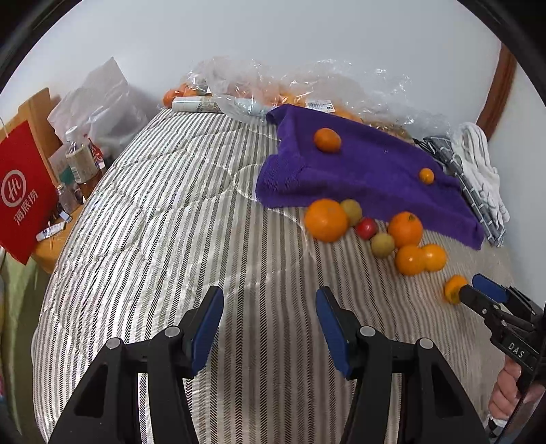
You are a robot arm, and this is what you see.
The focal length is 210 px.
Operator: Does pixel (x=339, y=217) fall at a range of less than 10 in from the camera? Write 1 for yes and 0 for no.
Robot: 1
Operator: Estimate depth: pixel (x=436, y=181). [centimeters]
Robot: 31.3 cm
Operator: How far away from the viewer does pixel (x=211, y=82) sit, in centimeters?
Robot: 31.3 cm
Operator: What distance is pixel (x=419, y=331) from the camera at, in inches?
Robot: 5.5 in
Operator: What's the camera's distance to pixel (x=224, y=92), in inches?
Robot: 12.5 in
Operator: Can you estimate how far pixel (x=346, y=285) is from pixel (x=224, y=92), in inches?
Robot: 14.0 in
